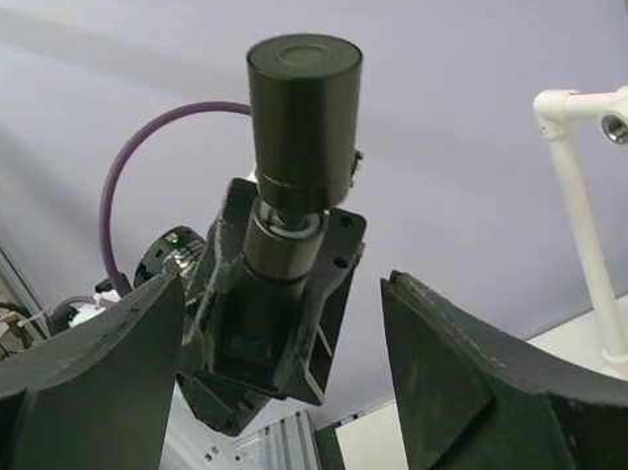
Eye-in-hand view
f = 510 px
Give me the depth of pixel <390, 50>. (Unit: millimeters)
~737 mm
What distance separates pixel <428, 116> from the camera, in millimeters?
~770 mm
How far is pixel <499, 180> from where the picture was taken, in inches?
~32.0 in
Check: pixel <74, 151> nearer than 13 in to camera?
No
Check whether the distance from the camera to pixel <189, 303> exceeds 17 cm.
Yes
